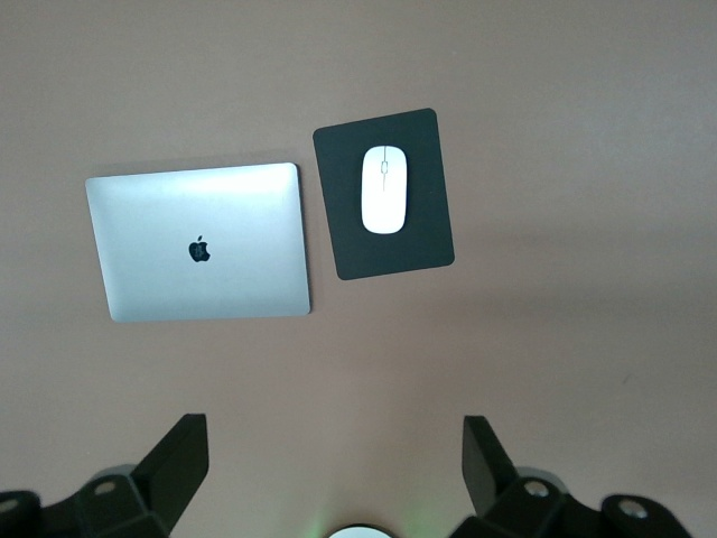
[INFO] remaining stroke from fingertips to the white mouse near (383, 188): 41.4 centimetres.
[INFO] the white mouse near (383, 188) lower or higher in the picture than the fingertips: Higher.
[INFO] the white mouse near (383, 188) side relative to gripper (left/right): Right.
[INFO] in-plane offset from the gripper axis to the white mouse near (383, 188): 3.8 centimetres right; 13.7 centimetres up.
